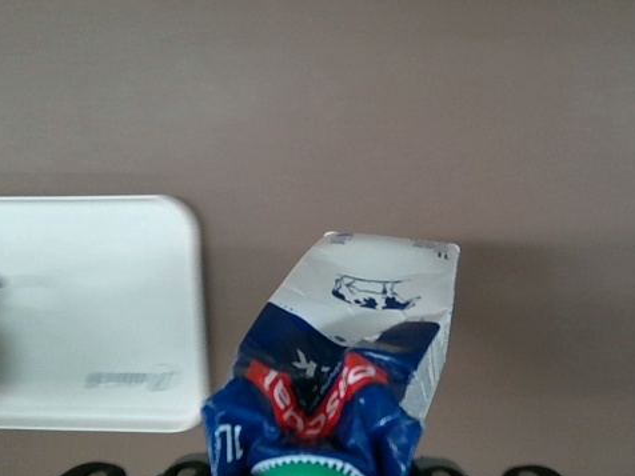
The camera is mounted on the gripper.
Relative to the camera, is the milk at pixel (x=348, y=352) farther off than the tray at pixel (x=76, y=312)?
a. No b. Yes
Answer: a
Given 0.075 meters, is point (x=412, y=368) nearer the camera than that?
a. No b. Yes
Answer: a
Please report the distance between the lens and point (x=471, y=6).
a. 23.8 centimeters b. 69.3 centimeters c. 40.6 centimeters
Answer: c
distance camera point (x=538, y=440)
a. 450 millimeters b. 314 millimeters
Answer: a
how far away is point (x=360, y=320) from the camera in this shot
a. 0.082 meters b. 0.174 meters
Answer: b
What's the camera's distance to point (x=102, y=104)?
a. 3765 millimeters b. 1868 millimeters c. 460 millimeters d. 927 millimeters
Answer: c
